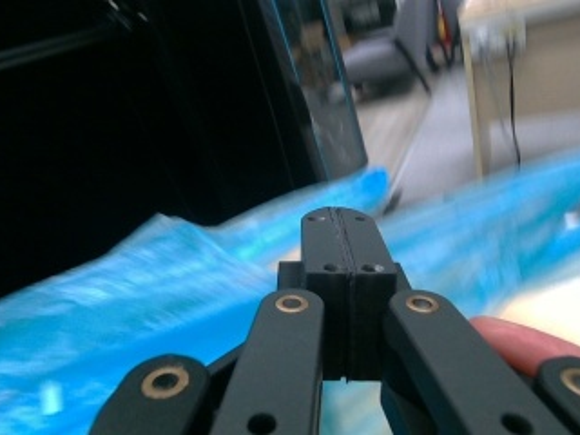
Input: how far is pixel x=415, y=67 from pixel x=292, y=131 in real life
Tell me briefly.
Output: I get 6.7 ft.
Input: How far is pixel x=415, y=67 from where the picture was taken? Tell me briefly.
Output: That's 10.1 ft.
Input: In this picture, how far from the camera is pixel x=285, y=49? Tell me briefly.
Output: Approximately 4.8 ft.
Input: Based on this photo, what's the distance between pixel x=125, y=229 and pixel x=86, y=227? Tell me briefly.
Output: They're about 0.5 ft apart.
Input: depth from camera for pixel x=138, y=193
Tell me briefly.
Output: Roughly 4.5 ft from the viewpoint.
